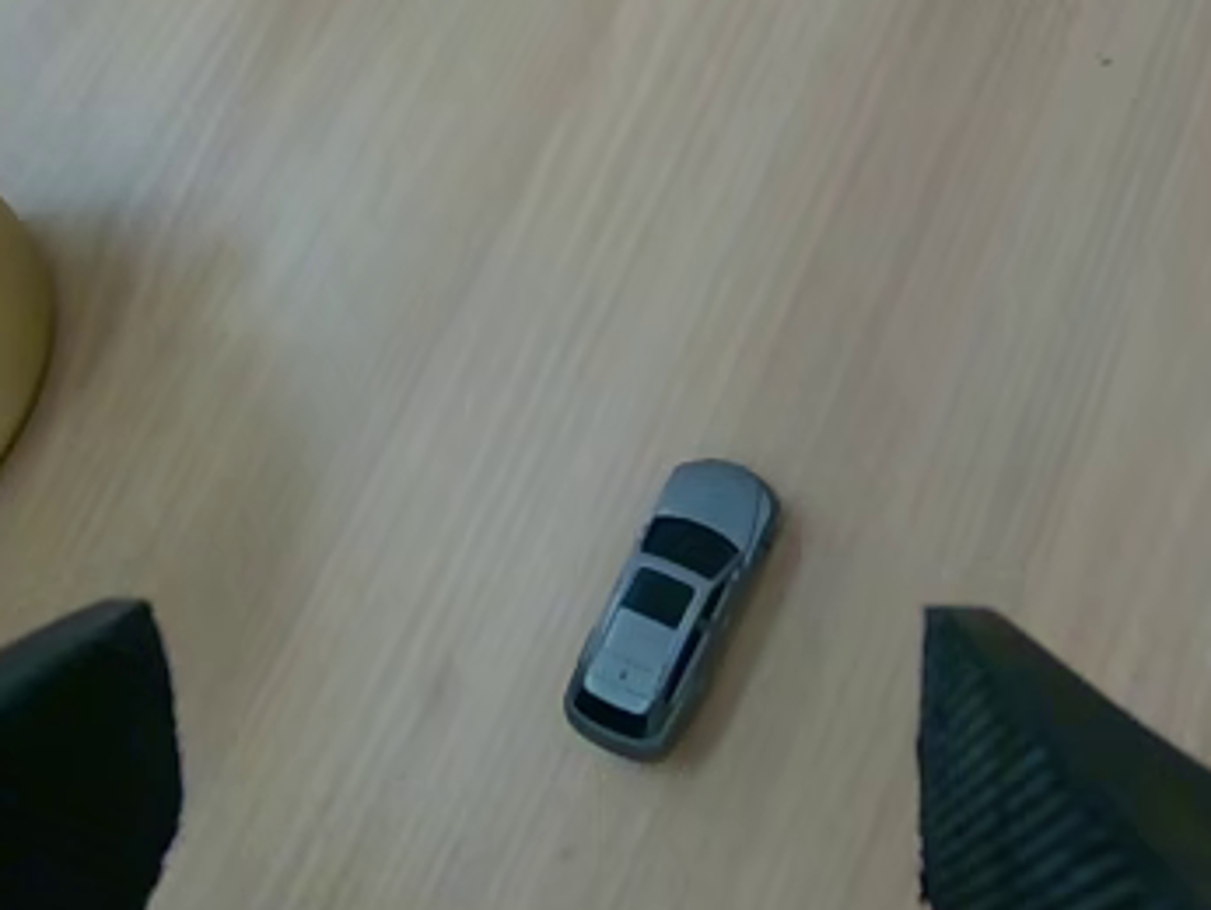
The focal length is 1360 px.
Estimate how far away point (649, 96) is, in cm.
38.1
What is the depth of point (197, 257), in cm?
39.3
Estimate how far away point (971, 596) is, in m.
0.296
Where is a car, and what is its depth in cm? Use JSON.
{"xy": [663, 628], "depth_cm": 28.6}
